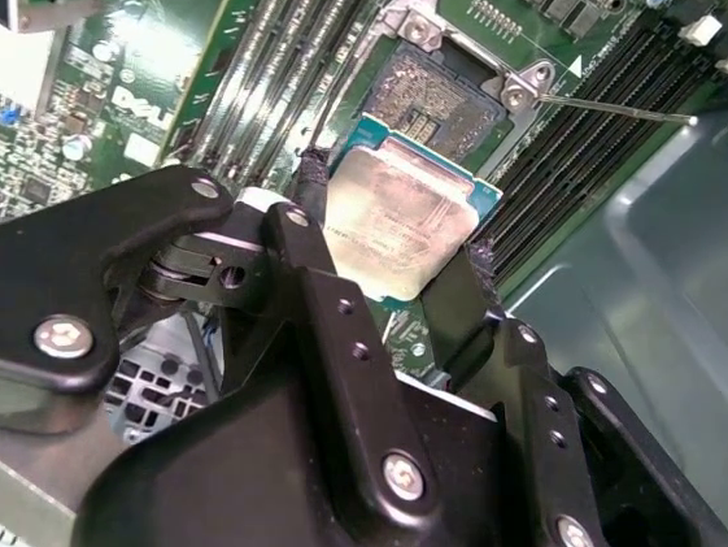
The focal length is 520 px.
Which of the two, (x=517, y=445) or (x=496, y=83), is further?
(x=496, y=83)

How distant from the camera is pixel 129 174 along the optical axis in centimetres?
22.5

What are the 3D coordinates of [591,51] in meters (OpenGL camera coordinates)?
(0.085, 0.084, -0.194)

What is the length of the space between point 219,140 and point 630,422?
177 millimetres

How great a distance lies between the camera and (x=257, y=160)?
21.7 centimetres

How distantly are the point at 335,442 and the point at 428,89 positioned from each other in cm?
16.7

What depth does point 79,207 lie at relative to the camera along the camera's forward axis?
80 millimetres

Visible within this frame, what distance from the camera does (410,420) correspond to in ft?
0.235

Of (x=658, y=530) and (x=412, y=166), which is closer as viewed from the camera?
(x=658, y=530)

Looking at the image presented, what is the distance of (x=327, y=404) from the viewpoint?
69 mm

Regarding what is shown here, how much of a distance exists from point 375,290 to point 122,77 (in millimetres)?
137

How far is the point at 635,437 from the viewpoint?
10.2 centimetres

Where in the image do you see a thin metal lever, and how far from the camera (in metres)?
(619,108), 0.203 metres

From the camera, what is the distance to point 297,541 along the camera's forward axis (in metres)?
0.057

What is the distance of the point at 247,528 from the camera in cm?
5.5

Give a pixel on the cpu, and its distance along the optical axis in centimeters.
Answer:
(406, 215), 14.1 centimeters

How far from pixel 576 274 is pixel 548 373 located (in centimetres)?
13.2

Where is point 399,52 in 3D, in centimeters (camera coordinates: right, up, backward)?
(1.3, 8.3, -19.2)

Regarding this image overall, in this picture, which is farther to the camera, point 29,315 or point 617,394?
point 617,394
